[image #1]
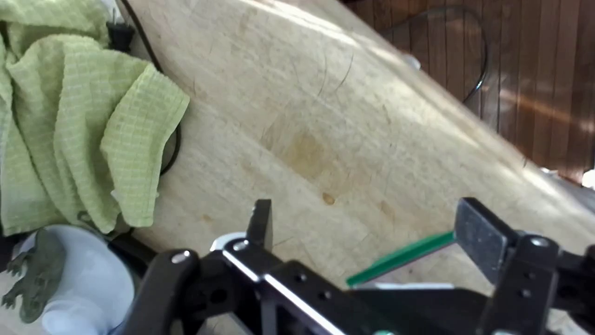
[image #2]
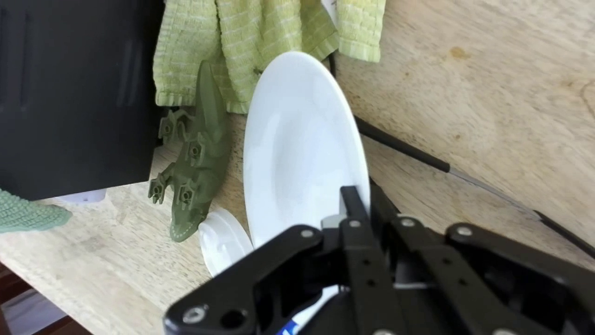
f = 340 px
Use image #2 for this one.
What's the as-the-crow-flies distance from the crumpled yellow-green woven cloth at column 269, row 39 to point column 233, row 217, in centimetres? 17.8 centimetres.
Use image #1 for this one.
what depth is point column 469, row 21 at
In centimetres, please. 119.2 centimetres.
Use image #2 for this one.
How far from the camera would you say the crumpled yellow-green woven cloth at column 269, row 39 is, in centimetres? 26.7 centimetres.
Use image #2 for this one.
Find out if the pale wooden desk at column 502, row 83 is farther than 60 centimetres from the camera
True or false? False.
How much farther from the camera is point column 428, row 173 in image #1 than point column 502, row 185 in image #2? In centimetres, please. 11.1 centimetres.
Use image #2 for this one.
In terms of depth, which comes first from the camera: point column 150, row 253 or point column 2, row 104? Point column 2, row 104.
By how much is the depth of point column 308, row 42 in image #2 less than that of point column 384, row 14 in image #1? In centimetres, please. 95.3 centimetres.
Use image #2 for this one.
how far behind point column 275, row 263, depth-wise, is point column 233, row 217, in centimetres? 24.4 centimetres.
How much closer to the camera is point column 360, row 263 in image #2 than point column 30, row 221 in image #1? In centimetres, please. 33.6 centimetres.
